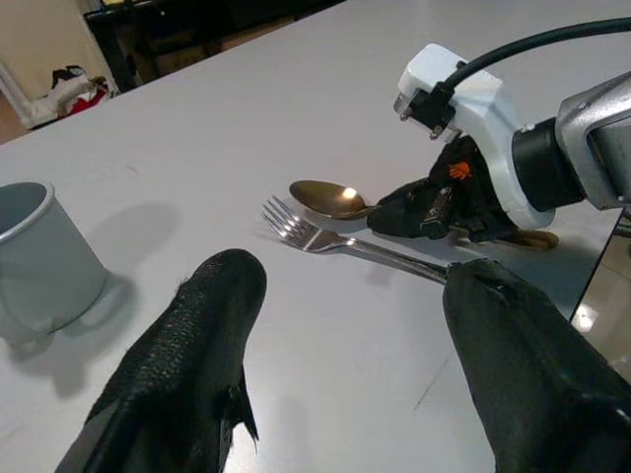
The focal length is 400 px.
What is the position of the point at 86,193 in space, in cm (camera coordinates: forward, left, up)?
(41.7, 23.9, 4.9)

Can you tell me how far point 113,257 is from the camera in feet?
1.074

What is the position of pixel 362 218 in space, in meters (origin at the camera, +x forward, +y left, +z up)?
(0.314, -0.035, 0.017)

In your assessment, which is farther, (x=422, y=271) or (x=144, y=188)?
(x=144, y=188)

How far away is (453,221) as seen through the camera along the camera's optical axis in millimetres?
237

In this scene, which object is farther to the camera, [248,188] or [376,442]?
[248,188]

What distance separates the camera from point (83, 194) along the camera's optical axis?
41.6 cm

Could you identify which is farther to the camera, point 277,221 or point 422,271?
point 277,221

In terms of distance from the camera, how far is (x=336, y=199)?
1.067 ft

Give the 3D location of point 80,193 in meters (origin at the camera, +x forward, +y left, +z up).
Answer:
(0.419, 0.246, 0.050)

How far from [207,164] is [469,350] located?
1.248ft

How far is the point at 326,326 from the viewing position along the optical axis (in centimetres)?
24.4

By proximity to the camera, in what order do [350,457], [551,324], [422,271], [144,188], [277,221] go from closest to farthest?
[551,324] < [350,457] < [422,271] < [277,221] < [144,188]

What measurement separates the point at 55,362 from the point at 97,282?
2.34 inches

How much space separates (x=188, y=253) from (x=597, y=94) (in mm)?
275

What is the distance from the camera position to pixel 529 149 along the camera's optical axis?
0.198 metres

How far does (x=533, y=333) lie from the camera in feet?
0.216

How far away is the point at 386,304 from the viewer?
0.250 m

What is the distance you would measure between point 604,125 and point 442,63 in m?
0.078

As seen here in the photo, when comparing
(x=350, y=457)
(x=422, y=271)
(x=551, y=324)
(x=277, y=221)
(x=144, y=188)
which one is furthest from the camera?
(x=144, y=188)

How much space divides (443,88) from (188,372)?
175 millimetres

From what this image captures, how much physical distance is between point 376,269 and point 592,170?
0.135 meters

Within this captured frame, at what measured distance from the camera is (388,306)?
0.249 m
